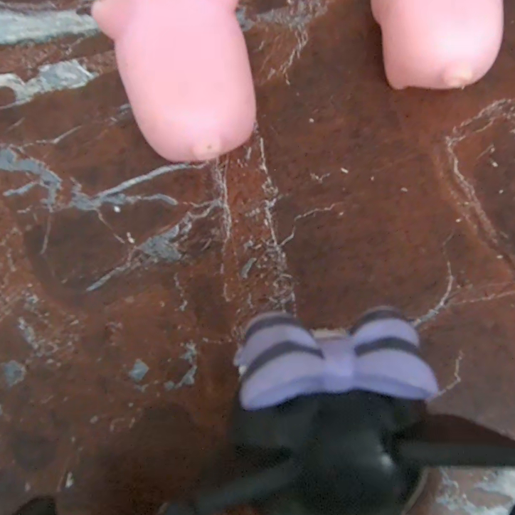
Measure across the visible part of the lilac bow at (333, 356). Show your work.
True span ≈ 2.8 cm
Opposite edges: (235, 362), (418, 352)
Span in the image = √((418 - 235)² + (362 - 352)²) = 183 px
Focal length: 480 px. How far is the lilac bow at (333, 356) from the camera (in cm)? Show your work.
Distance = focal length · true span / span in the image = 480 · 2.8 / 183 = 7.3 cm
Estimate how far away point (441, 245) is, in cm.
12.9
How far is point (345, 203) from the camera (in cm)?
12.9
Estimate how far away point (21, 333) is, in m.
0.12
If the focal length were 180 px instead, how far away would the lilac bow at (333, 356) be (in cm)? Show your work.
Distance = focal length · true span / span in the image = 180 · 2.8 / 183 = 2.8 cm
